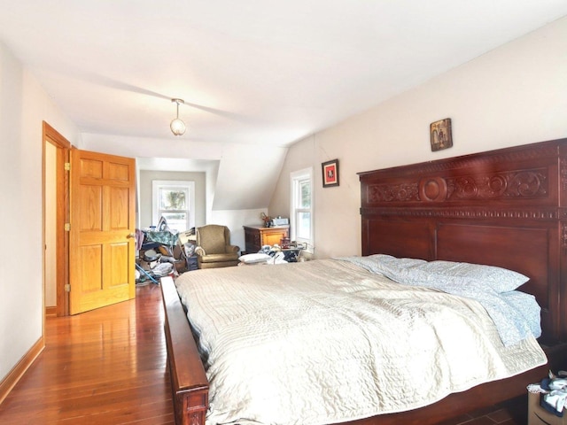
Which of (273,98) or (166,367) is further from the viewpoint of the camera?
(273,98)

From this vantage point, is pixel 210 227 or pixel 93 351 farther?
pixel 210 227

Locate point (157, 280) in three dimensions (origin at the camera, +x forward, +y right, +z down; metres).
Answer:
(5.43, -2.19, 1.17)

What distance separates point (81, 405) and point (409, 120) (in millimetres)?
3451

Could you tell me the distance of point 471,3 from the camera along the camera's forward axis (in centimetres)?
175

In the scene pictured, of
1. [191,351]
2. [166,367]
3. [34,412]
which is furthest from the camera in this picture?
[166,367]

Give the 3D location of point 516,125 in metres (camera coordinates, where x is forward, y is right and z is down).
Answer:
(2.14, 1.60, -0.60)

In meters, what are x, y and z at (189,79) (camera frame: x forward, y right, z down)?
(2.73, -0.82, -1.16)

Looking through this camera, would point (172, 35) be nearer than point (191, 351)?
No

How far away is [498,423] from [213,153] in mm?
4963

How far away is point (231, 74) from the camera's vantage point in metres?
2.66

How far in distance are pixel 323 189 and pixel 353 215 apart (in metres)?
0.81

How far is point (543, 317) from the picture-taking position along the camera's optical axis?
1921 mm

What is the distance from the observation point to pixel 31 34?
6.65 ft

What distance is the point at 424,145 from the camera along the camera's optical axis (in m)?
2.88

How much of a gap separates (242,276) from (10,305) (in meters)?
1.67

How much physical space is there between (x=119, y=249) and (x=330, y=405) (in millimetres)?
3857

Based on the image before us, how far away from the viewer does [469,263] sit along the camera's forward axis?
2.34 meters

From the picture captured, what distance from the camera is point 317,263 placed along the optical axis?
3.10 metres

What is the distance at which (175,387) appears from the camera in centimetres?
115

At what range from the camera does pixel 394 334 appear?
1.44m

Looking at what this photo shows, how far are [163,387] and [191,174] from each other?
563 centimetres

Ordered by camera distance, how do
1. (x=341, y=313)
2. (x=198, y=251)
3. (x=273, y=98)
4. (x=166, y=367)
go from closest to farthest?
(x=341, y=313), (x=166, y=367), (x=273, y=98), (x=198, y=251)
